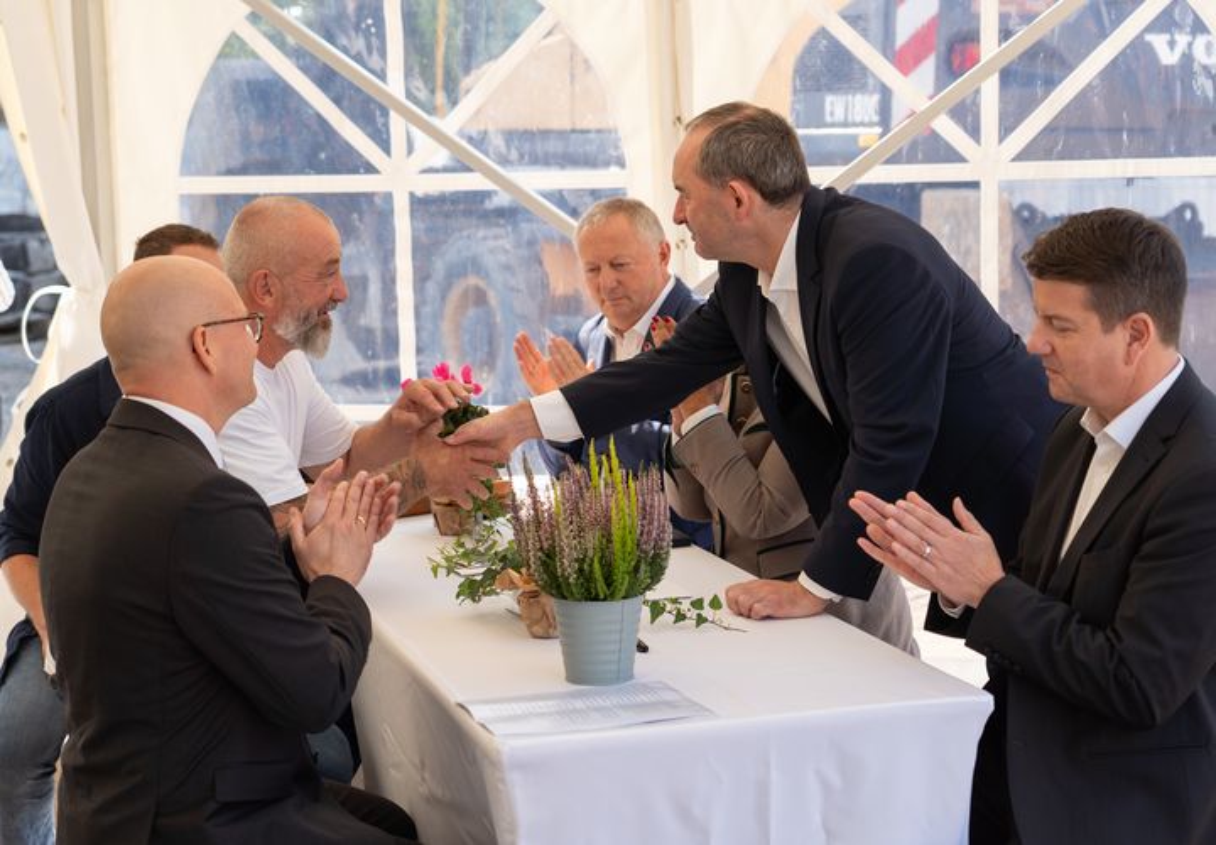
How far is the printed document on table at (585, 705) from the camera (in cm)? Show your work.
Opposite edges: (475, 721), (691, 698)
True size ≈ 30.2 cm
Size in the image = √((691 − 475)² + (721 − 698)²) = 217 px
Focal length ≈ 1580 px
Distance = focal length × true size / size in the image = 1580 × 30.2 / 217 = 219.9 cm
